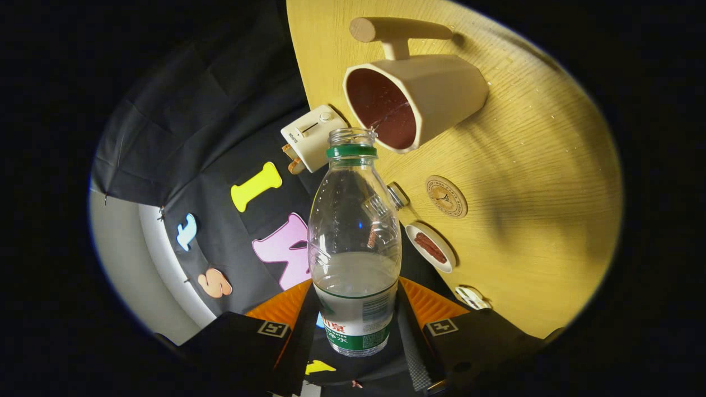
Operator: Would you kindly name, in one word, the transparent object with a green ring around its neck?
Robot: Bottle
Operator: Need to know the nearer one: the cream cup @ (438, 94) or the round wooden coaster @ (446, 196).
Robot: The cream cup
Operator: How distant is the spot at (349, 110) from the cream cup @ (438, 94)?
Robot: Approx. 0.352 meters
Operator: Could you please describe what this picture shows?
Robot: A gripper holds an open clear bottle of liquid near a cream container with a handle, with a wooden surface and a black cloth with colourful letters around them.
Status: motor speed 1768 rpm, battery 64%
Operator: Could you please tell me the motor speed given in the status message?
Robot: 1768 rpm
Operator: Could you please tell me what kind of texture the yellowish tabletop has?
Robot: A light wood grain
